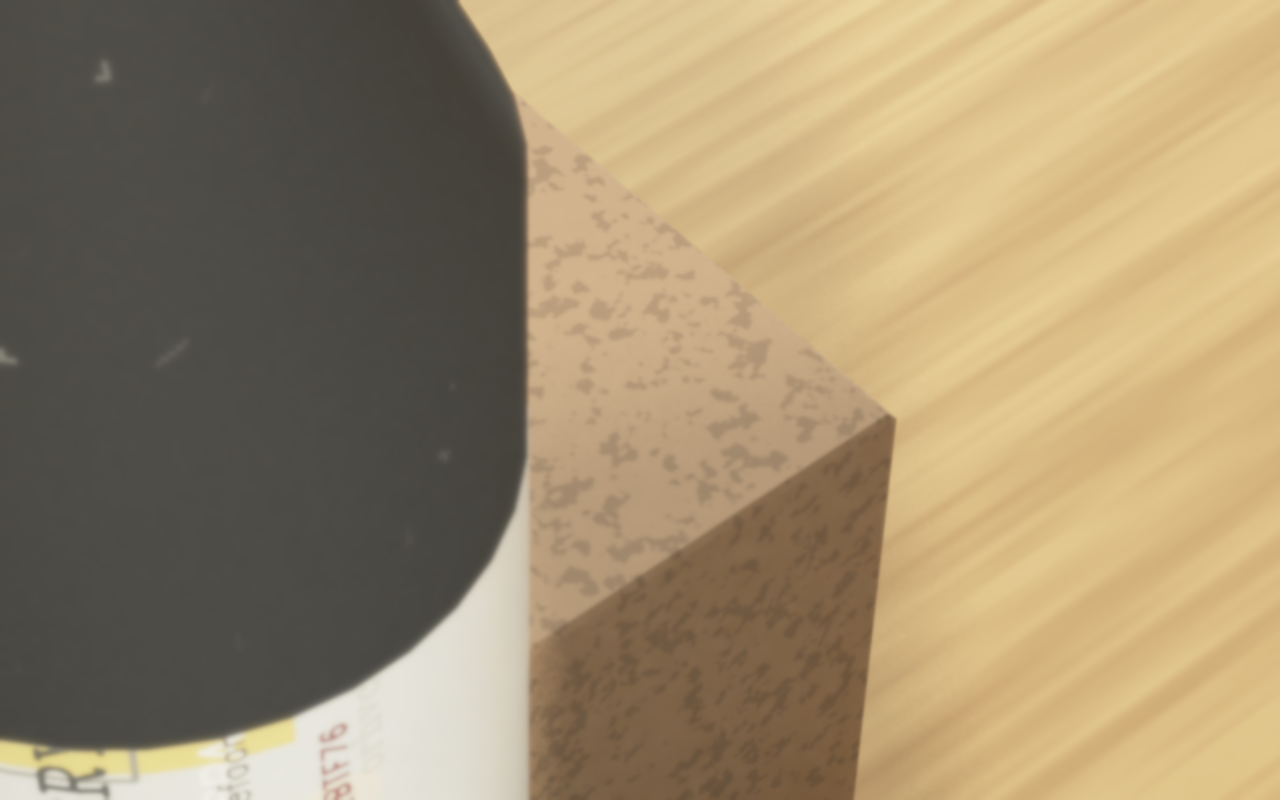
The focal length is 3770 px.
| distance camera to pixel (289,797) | 0.35 meters |
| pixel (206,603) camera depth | 0.33 meters |
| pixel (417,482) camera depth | 0.33 meters |
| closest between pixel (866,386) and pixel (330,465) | Pixel (330,465) |
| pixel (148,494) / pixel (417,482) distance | 0.03 meters |
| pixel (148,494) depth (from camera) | 0.31 meters |
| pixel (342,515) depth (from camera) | 0.33 meters |
